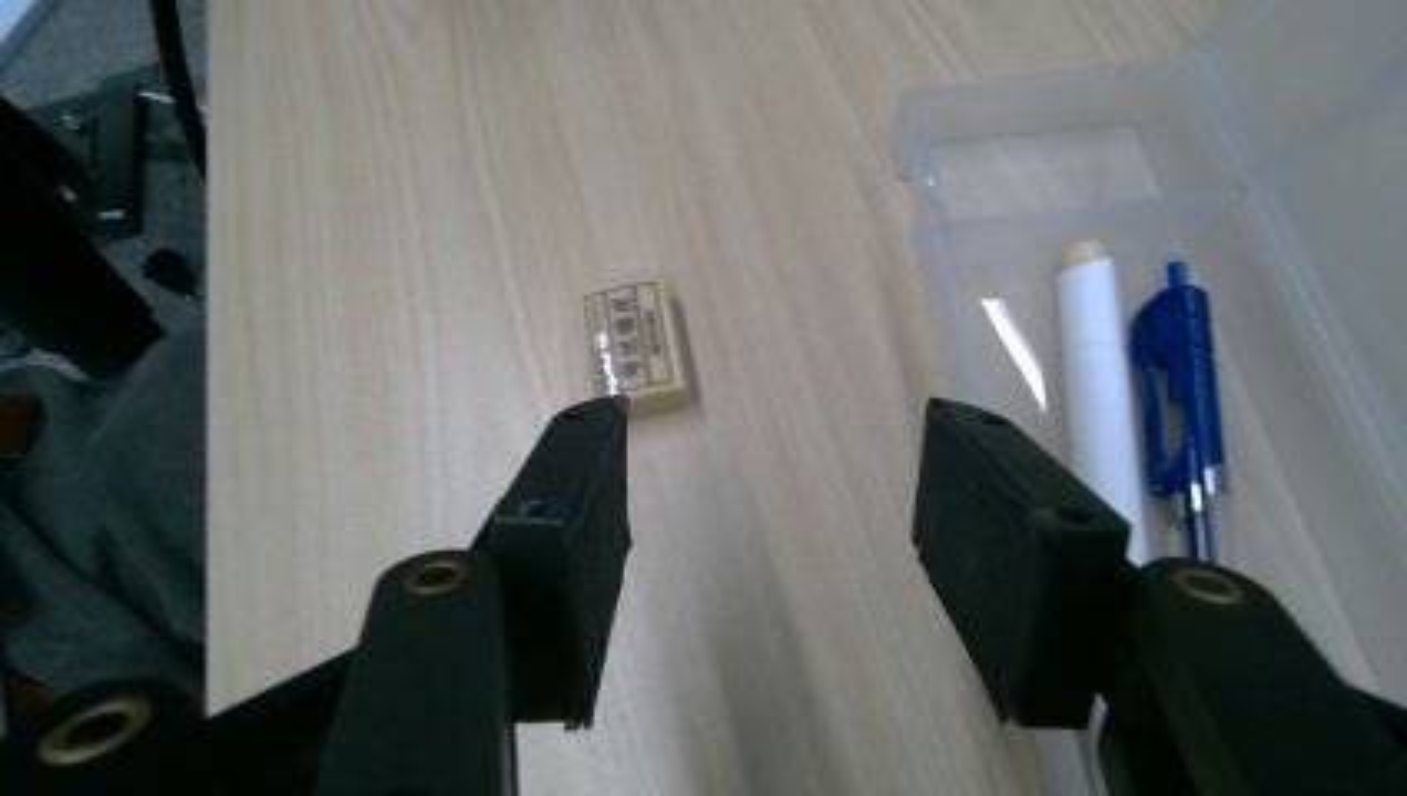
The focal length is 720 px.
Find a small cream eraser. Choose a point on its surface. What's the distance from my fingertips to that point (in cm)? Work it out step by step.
Where the fingertips would meet: pixel (759, 439), depth ≈ 11.2 cm
Small cream eraser: pixel (632, 330), depth ≈ 16.9 cm
Forward = object depth - fingertip depth = 16.9 - 11.2 = 5.7 cm
Right of the fingertips ≈ -2.5 cm
Down from the fingertips ≈ -2.2 cm
Total distance = sqrt(forward^2 + right^2 + down^2) = sqrt(5.7^2 + (-2.5)^2 + (-2.2)^2) = 6.6 cm
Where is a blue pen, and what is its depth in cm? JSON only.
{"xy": [1176, 363], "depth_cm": 15.8}
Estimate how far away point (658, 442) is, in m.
0.171
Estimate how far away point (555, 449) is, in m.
0.086
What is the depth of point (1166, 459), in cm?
15.4
